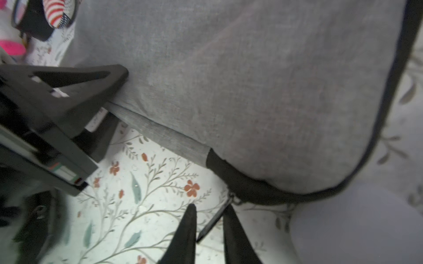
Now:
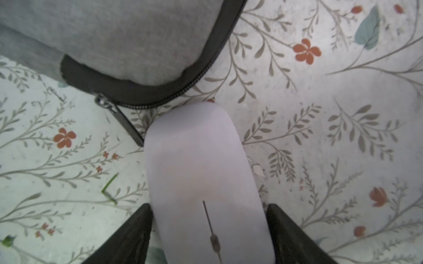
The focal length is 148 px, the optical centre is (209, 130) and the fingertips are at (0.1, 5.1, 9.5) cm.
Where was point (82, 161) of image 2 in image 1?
[205, 211]
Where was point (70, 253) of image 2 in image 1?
out of view
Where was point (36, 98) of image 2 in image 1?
[171, 155]
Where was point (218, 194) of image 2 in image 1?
out of view
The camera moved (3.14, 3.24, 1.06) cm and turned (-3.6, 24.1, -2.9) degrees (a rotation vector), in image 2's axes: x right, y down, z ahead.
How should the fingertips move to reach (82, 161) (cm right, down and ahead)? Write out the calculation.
Same point in image 1: (205, 211)
Lens distortion: small
Without the rotation = (205, 211) rotated by (3.6, -24.1, 2.9) degrees = (135, 206)
Disparity in x = 135 - 82 = 53 px
Pixels from centre = 135 - 209 = -74 px
Depth = (focal length * move right - pixels from centre * move ahead) / disparity = (148 * 3.14 - (-74) * 1.06) / 53 = (464.72 - (-78.44)) / 53 = 543.16 / 53 = 10.2 cm
Right of the camera = (x - centre x) * depth / focal length = (82 - 209) * 10.2 / 148 = -8.8 cm
Down from the camera = (y - centre y) * depth / focal length = (161 - 130) * 10.2 / 148 = 2.1 cm
Offset = (right, down, depth) - fingertips = (-8.8, 2.1, 10.2) - (0.1, 5.1, 9.5) = (-8.9, -3.0, 0.7) cm
Between the fingers? no
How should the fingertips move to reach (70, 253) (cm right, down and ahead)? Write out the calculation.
Same point in image 1: out of view, so can't triangulate
Depth by eye: about 9.7 cm
Right of the camera: about -9.1 cm
Down from the camera: about 7.5 cm
Offset = (right, down, depth) - fingertips = (-9.1, 7.5, 9.7) - (0.1, 5.1, 9.5) = (-9.2, 2.4, 0.2) cm
Between the fingers? no
